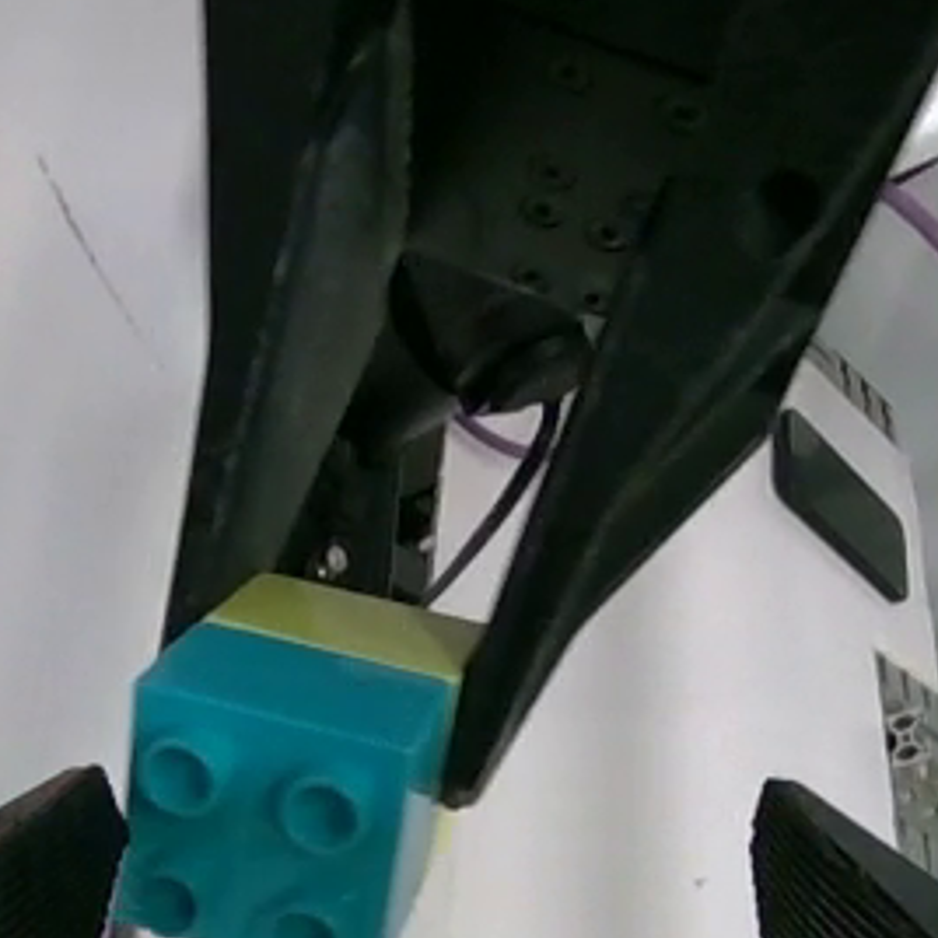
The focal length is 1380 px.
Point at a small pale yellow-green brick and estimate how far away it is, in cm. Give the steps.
Pixel: (288, 610)
Edges: (237, 596), (468, 652)
Size in pixels = √((468 − 237)² + (652 − 596)²) = 238 px
True size ≈ 2.9 cm
Depth = focal length × true size / size in pixels = 1380 × 2.9 / 238 = 16.8 cm
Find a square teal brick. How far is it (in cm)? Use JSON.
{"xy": [288, 754], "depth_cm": 14.1}
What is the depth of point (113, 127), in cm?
51.9
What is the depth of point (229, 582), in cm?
16.4
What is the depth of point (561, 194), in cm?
18.1
